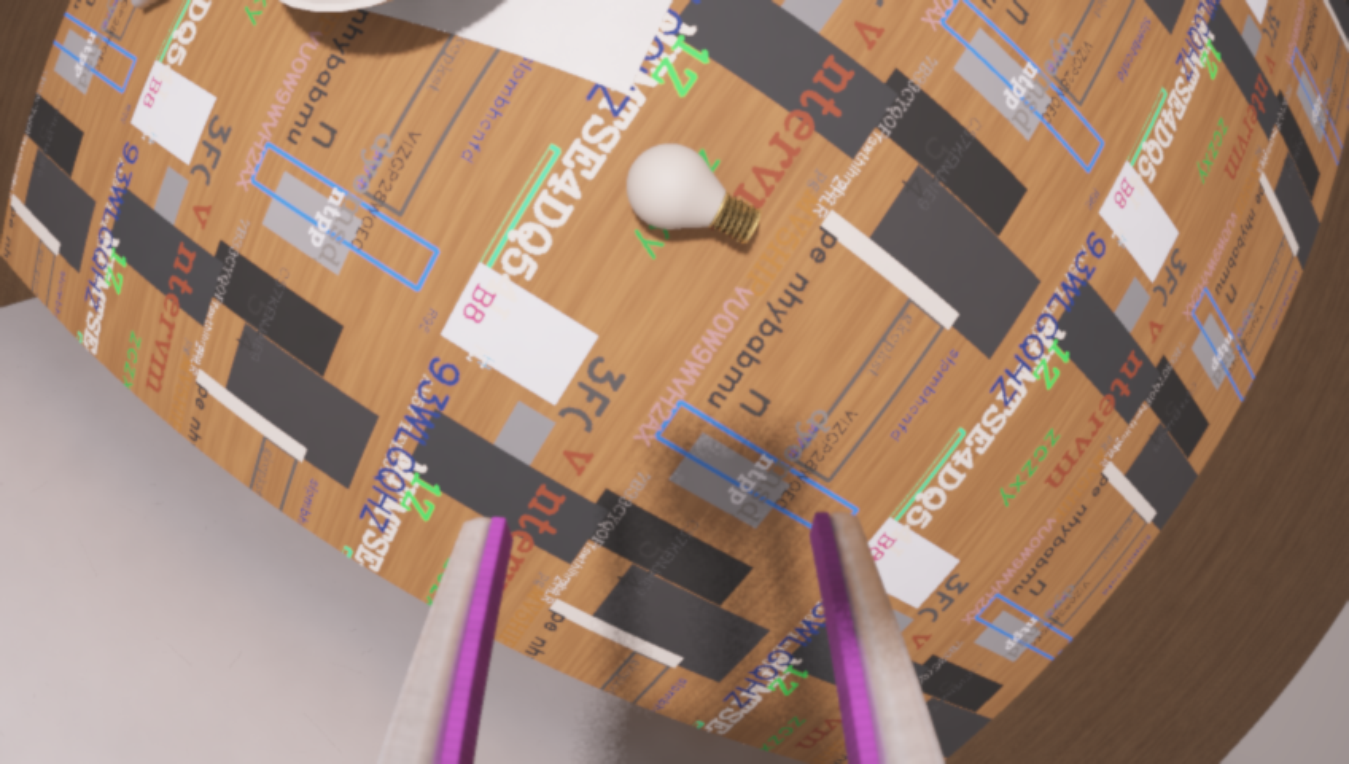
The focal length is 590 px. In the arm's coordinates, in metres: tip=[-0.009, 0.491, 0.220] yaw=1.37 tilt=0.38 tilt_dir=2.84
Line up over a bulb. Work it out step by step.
Bulb: at (686, 194)
Spot straight below the gripper: (653, 320)
Gap right in the image ≈ 0.014 m
Gap up in the image ≈ 0.055 m
Image right, in the arm's axes = (cos(yaw), sin(yaw)) = (cos(1.37), sin(1.37)) = (0.199, 0.980)
Image up, in the arm's axes = (-sin(yaw), cos(yaw)) = (-0.980, 0.199)
Move = gap right * image right + gap up * image up = 0.014 * (0.199, 0.980) + 0.055 * (-0.980, 0.199) = (-0.051, 0.025) m
Target = tip + move = (-0.009, 0.491) + (-0.051, 0.025) = (-0.060, 0.516) m
Distance to move = sqrt((-0.051)^2 + 0.025^2) = 0.057 m
Lined up before moving (within 0.02 m)? 0.057 >= 0.02, so no
